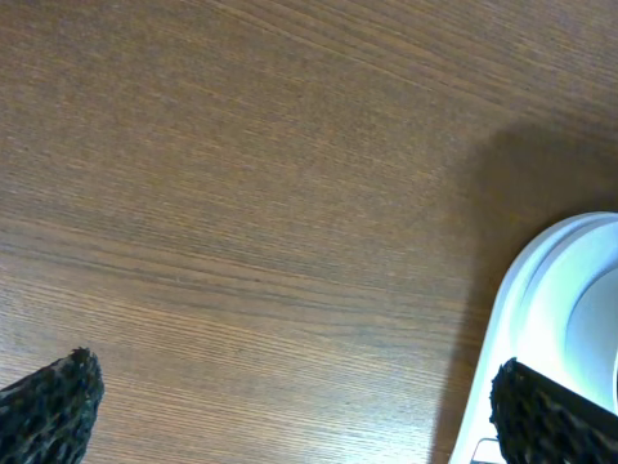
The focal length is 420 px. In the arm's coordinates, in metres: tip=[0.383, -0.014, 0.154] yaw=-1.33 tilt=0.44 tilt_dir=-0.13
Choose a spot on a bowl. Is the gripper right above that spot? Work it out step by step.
Bowl: pixel (614, 298)
Where the gripper would land: (257, 275)
Offset right in the picture ≈ 0.193 m
Offset up in the picture ≈ -0.007 m
Picture right, in the arm's axes = (cos(yaw), sin(yaw)) = (cos(-1.33), sin(-1.33)) = (0.238, -0.971)
Picture up, in the arm's axes = (-sin(yaw), cos(yaw)) = (0.971, 0.238)
Move = offset right * picture right + offset up * picture up = 0.193 * (0.238, -0.971) + (-0.007) * (0.971, 0.238) = (0.039, -0.189) m
New position = tip + move = (0.383, -0.014) + (0.039, -0.189) = (0.422, -0.203) m
Length of the move = sqrt(0.039^2 + (-0.189)^2) = 0.193 m
Lined up (within 0.02 m)? 0.193 >= 0.02, so no
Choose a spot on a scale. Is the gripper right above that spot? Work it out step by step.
Scale: pixel (596, 242)
Where the gripper would land: (257, 275)
Offset right in the picture ≈ 0.203 m
Offset up in the picture ≈ 0.022 m
Picture right, in the arm's axes = (cos(yaw), sin(yaw)) = (cos(-1.33), sin(-1.33)) = (0.238, -0.971)
Picture up, in the arm's axes = (-sin(yaw), cos(yaw)) = (0.971, 0.238)
Move = offset right * picture right + offset up * picture up = 0.203 * (0.238, -0.971) + 0.022 * (0.971, 0.238) = (0.070, -0.192) m
New position = tip + move = (0.383, -0.014) + (0.070, -0.192) = (0.453, -0.206) m
Length of the move = sqrt(0.070^2 + (-0.192)^2) = 0.204 m
Lined up (within 0.02 m)? 0.204 >= 0.02, so no
